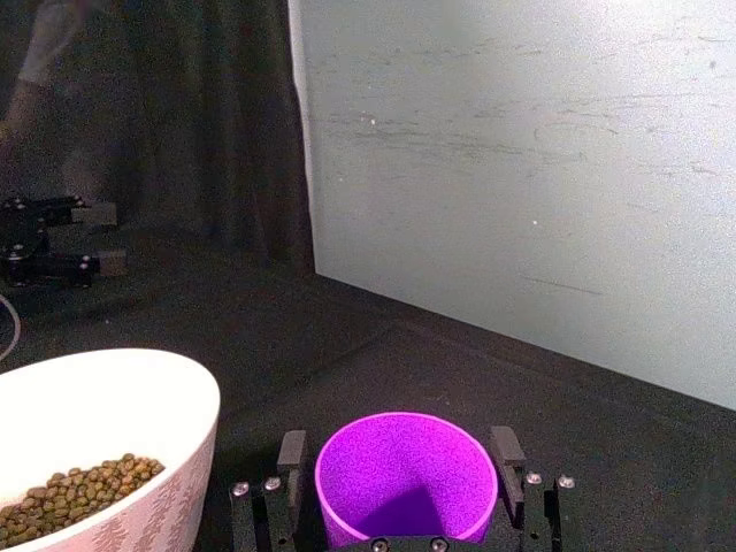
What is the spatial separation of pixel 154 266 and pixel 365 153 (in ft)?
1.416

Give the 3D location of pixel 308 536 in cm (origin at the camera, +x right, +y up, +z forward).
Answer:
(-2.9, -13.0, 22.5)

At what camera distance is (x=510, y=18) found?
2.046ft

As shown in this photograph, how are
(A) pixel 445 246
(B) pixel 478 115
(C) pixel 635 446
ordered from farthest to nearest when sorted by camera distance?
1. (A) pixel 445 246
2. (B) pixel 478 115
3. (C) pixel 635 446

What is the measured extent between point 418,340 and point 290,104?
649mm

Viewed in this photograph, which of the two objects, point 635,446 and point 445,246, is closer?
point 635,446

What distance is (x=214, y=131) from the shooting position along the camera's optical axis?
846mm

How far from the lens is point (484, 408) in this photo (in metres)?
0.322

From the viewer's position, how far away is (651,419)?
30.8 cm

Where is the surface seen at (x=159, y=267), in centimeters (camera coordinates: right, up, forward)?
(-28.3, 1.2, 61.3)

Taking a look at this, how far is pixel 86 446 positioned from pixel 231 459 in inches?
3.12

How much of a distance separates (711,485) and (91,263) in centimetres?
42.4

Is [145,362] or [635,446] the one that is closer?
[145,362]

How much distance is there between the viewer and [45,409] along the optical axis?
0.231m

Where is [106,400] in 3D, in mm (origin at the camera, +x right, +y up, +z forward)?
(-142, -68, 244)

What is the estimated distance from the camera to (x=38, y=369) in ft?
0.757

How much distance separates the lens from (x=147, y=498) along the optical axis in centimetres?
15.5

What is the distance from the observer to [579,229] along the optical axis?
639 mm

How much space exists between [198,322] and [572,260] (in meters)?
0.515

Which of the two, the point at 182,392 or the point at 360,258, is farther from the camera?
the point at 360,258

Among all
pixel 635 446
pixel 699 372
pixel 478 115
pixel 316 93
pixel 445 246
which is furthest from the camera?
pixel 316 93

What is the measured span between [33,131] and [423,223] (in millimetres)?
644

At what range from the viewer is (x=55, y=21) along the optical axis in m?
0.680
